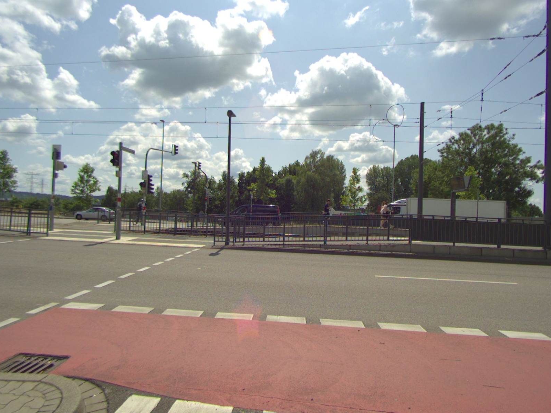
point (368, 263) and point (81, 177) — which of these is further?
point (81, 177)

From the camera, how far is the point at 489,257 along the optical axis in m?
10.9

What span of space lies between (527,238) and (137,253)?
1232cm

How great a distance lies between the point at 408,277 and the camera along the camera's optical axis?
7462 mm

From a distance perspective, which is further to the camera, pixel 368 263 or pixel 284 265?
pixel 368 263

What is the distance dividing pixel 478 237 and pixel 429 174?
53175mm

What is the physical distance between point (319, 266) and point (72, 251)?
21.5 feet

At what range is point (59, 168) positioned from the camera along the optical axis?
1485 centimetres

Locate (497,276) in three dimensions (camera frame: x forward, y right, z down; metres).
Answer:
(8.02, 5.14, 1.57)

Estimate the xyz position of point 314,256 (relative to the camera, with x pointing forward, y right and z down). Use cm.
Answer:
(990, 114, 142)

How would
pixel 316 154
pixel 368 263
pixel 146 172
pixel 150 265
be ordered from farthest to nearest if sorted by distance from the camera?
pixel 316 154, pixel 146 172, pixel 368 263, pixel 150 265

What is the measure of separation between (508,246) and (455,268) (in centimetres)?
389

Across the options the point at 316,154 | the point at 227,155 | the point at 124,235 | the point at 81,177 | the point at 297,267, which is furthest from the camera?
the point at 316,154

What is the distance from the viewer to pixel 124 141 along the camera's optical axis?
12.9m

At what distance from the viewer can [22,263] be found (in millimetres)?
7016

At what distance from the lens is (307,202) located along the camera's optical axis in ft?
228

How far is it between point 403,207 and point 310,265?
2878 cm

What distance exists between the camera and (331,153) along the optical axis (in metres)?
69.0

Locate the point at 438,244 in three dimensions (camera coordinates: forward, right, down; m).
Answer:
(11.42, 5.41, 1.22)

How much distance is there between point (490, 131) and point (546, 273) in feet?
176

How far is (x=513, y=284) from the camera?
717cm

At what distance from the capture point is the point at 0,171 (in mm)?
42791

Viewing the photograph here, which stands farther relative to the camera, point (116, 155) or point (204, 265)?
point (116, 155)
